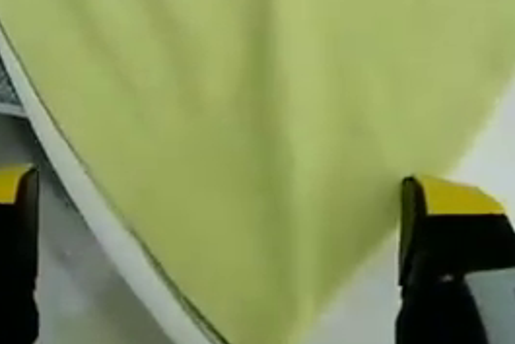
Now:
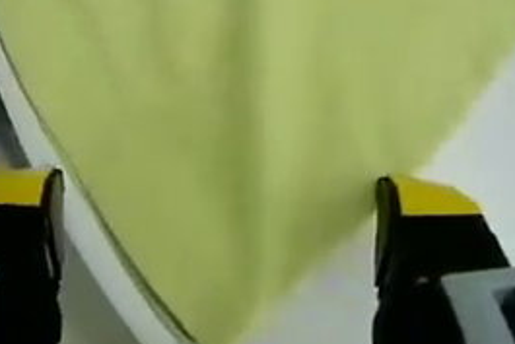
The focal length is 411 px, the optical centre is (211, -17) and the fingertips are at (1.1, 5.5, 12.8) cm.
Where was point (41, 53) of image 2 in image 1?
[70, 92]
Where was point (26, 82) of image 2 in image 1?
[59, 121]
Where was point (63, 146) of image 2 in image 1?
[99, 180]
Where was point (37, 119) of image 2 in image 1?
[75, 156]
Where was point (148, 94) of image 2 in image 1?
[175, 123]
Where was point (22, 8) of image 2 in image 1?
[49, 52]
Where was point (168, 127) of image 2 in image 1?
[197, 154]
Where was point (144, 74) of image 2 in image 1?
[170, 105]
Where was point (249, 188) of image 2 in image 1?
[278, 205]
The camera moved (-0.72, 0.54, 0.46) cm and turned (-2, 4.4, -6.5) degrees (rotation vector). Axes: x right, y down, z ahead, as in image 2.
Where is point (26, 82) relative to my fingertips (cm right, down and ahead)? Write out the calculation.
Match in image 1: (59, 121)
Lens distortion: too large to triangulate
Depth ≈ 14.6 cm
Right of the camera ≈ -7.3 cm
Down from the camera ≈ 3.9 cm
Offset = (right, down, depth) − fingertips = (-7.3, 3.9, 14.6) − (1.1, 5.5, 12.8) = (-8.4, -1.6, 1.8) cm
Would closing now pinch that exact spot? no
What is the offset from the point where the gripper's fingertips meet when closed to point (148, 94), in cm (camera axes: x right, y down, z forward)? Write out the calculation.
Match in image 1: (175, 123)
Lens distortion: small
Corrected for the turn = (175, 123) rotated by (2, -4.4, 6.5) degrees = (129, 102)
Shift in x = 129 − 148 = -19 px
Pixels from centre = 129 − 211 = -82 px
Depth = (focal length × move right − pixels from centre × move ahead) ÷ shift = (411 × (-0.72) − (-82) × 0.46) ÷ (-19) = (-295.92 − (-37.72)) ÷ (-19) = -258.2 ÷ (-19) = 13.6 cm
Right of the camera ≈ -2.2 cm
Down from the camera ≈ 3.8 cm
Offset = (right, down, depth) − fingertips = (-2.2, 3.8, 13.6) − (1.1, 5.5, 12.8) = (-3.3, -1.7, 0.8) cm
Would closing now pinch that exact spot? maybe
